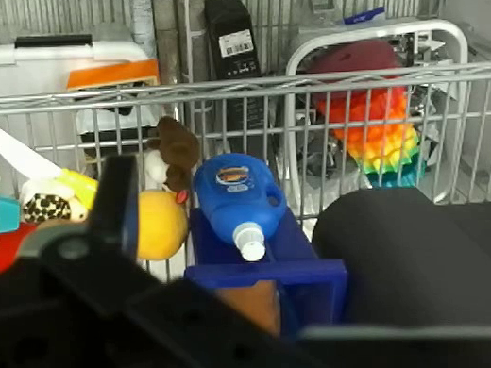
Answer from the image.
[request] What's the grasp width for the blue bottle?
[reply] 7.0cm
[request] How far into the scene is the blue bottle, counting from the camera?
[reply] 59.6cm
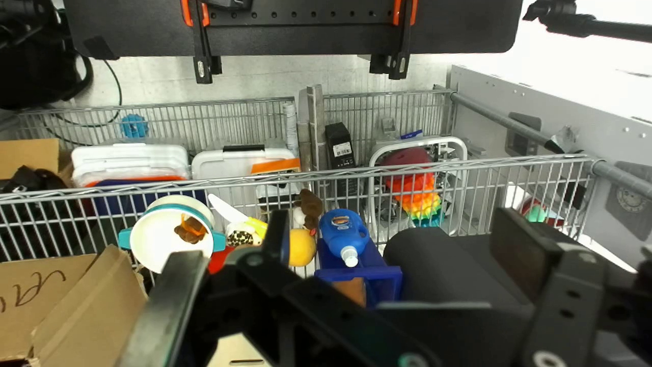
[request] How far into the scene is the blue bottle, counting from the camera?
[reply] 59.6cm
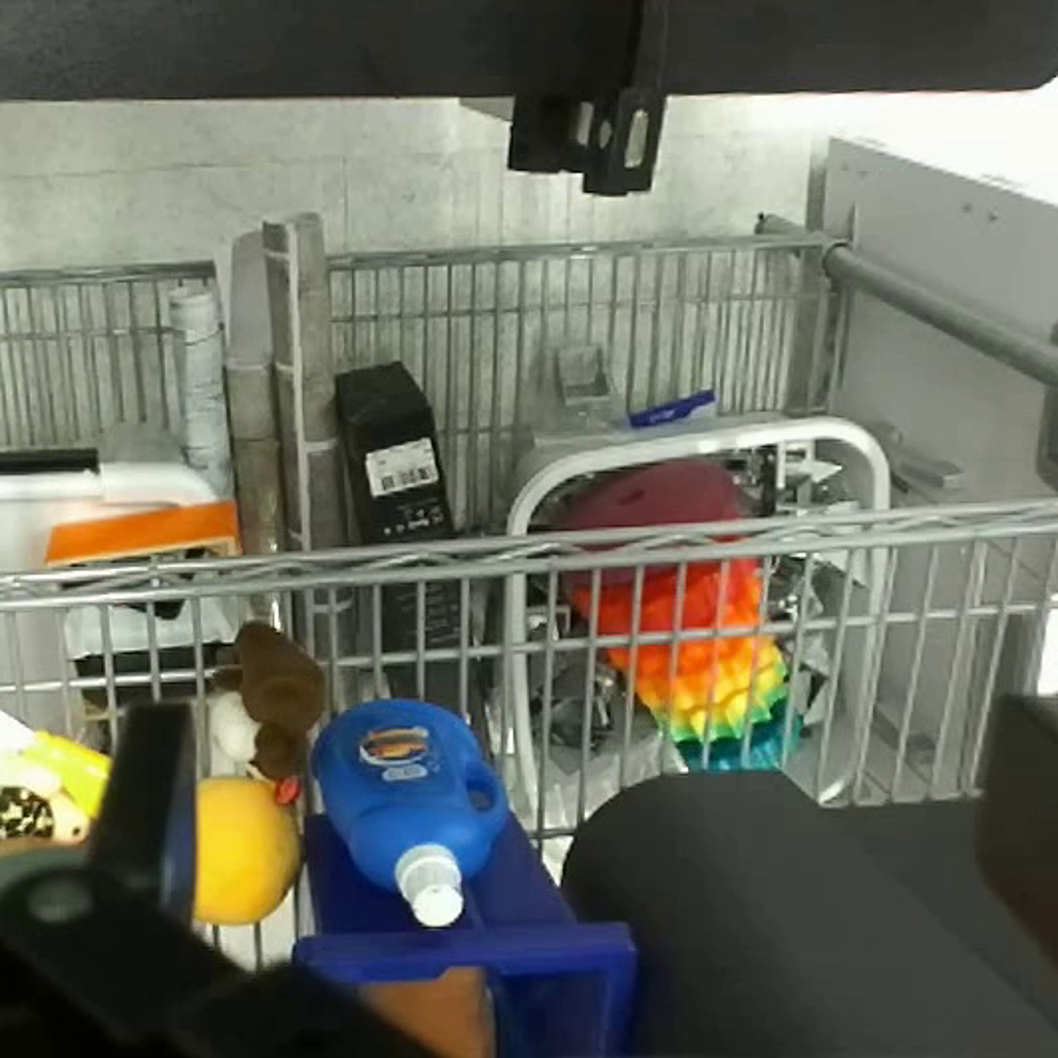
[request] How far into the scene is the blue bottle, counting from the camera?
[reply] 59.6cm
